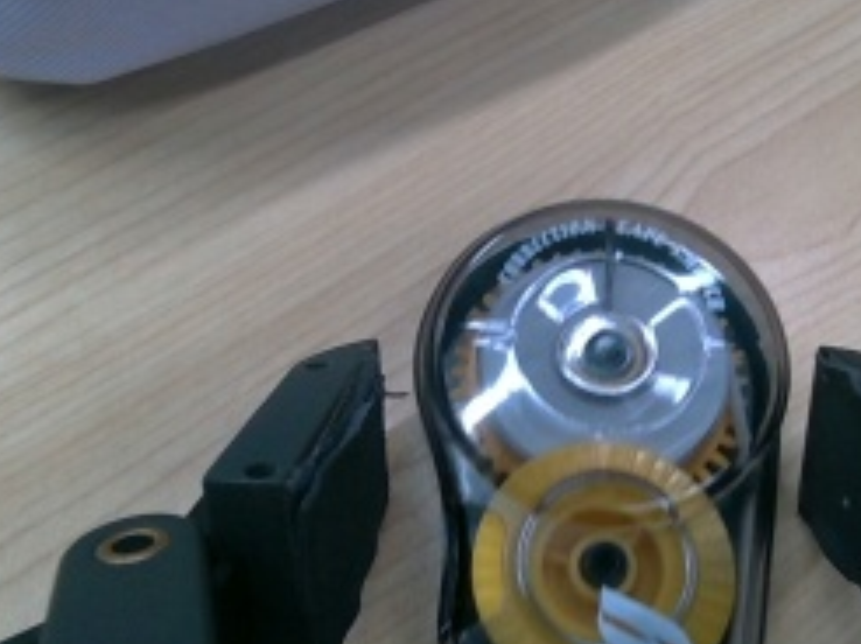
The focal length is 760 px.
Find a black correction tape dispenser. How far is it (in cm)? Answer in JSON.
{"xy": [600, 365], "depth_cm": 9.9}
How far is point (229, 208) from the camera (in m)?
0.128
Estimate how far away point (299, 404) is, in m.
0.079
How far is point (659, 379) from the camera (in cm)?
9.9
